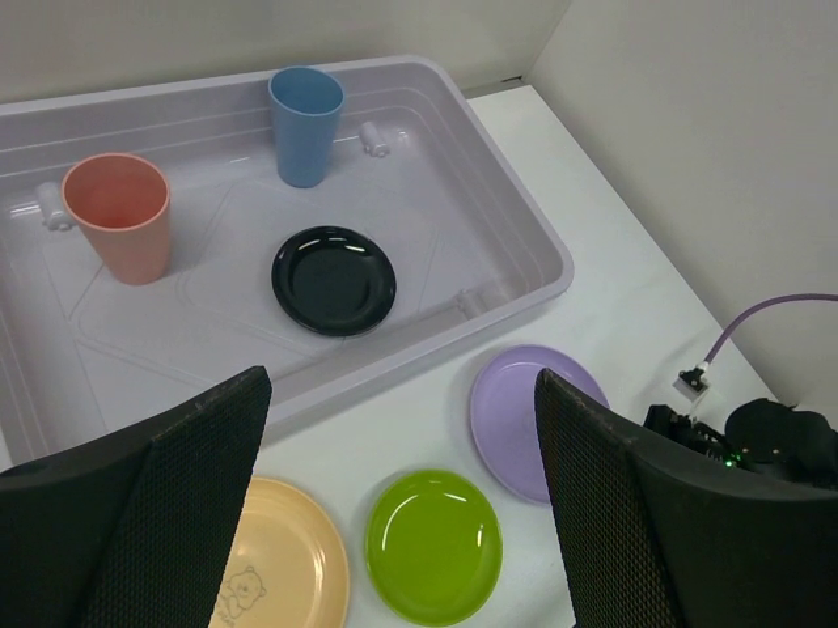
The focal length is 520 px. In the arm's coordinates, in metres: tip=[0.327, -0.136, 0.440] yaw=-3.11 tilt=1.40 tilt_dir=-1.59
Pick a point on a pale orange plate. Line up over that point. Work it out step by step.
Pale orange plate: at (286, 576)
Going straight down, the gripper lands at: (285, 533)
Offset right in the image ≈ 0.006 m
Offset up in the image ≈ -0.037 m
Image right, in the arm's axes = (cos(yaw), sin(yaw)) = (cos(-3.11), sin(-3.11)) = (-1.000, -0.032)
Image up, in the arm's axes = (-sin(yaw), cos(yaw)) = (0.032, -1.000)
Move = offset right * image right + offset up * image up = 0.006 * (-1.000, -0.032) + (-0.037) * (0.032, -1.000) = (-0.007, 0.037) m
Goal = tip + move = (0.327, -0.136) + (-0.007, 0.037) = (0.320, -0.099) m
Length of the move = sqrt((-0.007)^2 + 0.037^2) = 0.038 m
Already lined up (within 0.02 m)? 0.038 >= 0.02, so no
